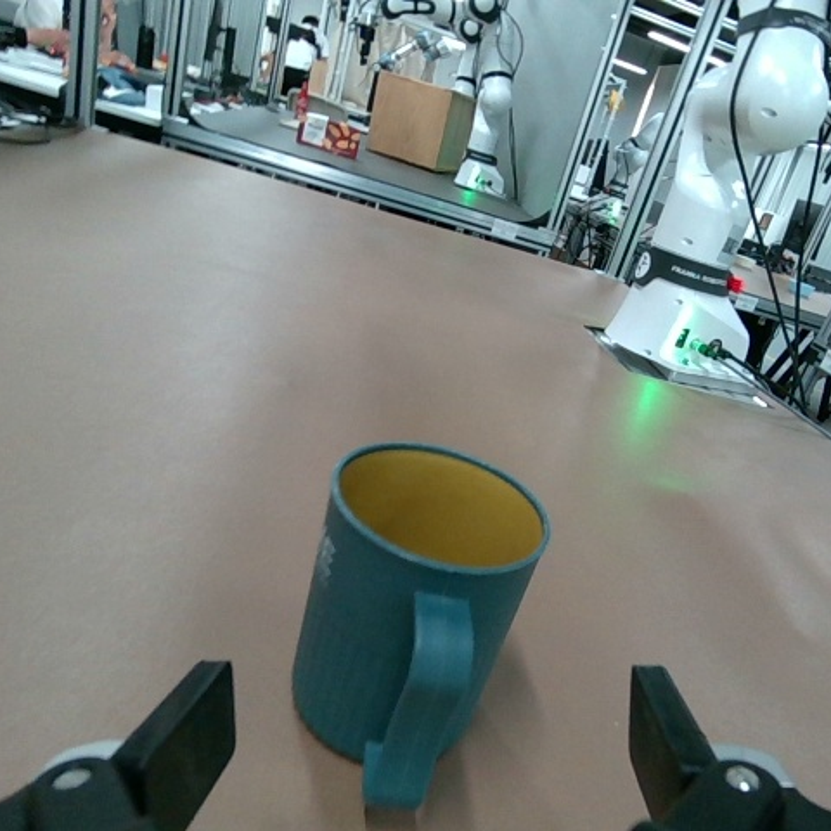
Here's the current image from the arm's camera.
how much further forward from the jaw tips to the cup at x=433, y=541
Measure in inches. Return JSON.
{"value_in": 4.1}
